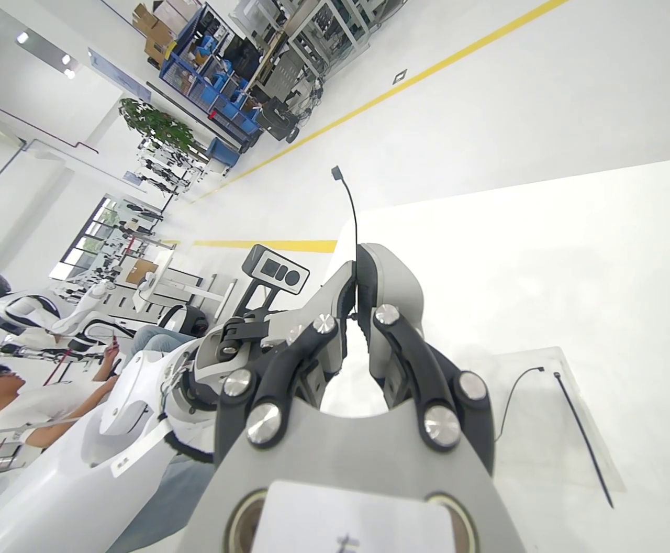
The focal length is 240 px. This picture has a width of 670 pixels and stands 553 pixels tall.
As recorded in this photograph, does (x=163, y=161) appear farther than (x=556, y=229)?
Yes

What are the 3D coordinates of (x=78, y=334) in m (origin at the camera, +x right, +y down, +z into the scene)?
(-2.278, 0.629, 1.916)

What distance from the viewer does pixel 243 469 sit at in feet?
0.169

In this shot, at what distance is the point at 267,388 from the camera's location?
6.4cm

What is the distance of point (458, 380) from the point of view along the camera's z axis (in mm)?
69

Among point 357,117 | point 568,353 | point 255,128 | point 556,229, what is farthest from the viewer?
point 255,128

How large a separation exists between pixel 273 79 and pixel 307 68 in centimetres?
59.6

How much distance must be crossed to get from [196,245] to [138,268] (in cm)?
217.8

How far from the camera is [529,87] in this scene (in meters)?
1.215

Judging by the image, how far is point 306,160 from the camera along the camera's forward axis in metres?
2.700

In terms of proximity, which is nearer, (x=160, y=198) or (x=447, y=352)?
(x=447, y=352)

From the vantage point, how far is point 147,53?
3582 millimetres

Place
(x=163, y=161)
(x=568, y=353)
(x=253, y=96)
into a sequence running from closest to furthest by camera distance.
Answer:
(x=568, y=353)
(x=253, y=96)
(x=163, y=161)

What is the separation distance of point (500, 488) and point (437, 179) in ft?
4.455

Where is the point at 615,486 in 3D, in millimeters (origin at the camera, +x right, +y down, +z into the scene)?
(201, 175, 177)

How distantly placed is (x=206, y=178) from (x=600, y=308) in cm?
659.2

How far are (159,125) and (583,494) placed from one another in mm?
5835

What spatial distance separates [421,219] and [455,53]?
6.661 ft

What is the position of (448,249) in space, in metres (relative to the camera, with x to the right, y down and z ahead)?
(0.143, -0.014, 0.355)

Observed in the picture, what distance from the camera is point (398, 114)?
6.163 ft

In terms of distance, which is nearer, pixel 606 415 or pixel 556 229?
pixel 606 415

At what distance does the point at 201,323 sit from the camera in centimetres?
242.8

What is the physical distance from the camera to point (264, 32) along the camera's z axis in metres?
3.148
